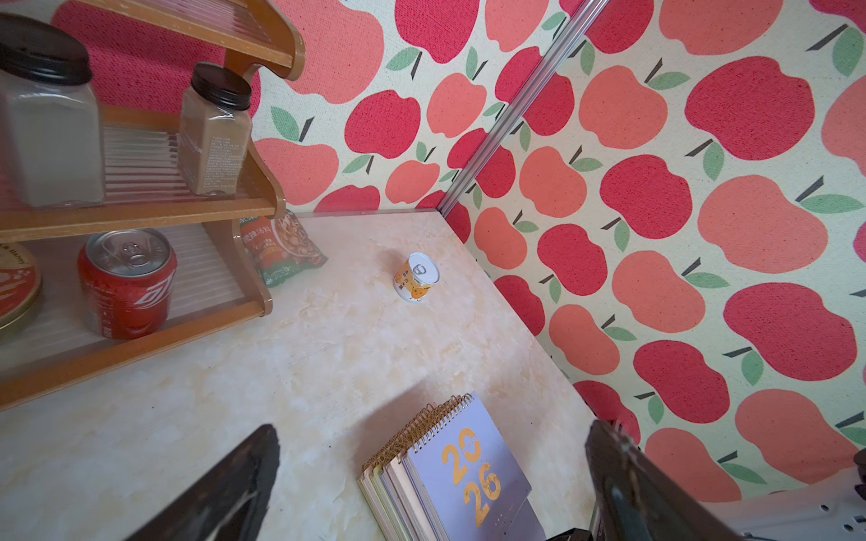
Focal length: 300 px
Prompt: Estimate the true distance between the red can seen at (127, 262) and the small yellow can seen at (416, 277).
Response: Approximately 39.2 cm.

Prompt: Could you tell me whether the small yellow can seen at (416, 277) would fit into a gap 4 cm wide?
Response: Nope.

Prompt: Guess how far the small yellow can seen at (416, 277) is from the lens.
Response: Approximately 57.2 cm.

